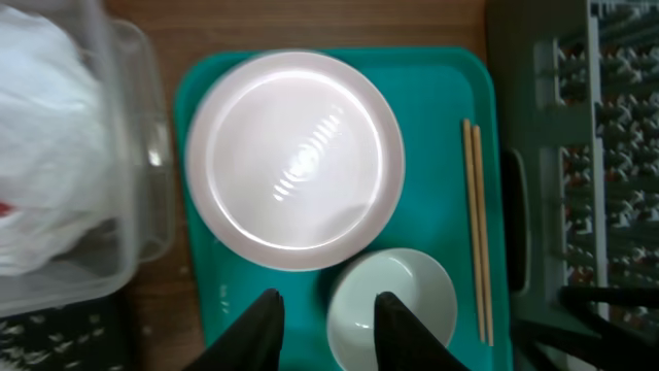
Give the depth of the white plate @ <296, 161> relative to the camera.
298 mm.
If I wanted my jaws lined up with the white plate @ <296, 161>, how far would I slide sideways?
30 mm to the left.
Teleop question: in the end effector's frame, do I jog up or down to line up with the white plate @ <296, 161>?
Down.
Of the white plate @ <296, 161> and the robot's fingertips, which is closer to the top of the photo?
The white plate @ <296, 161>.
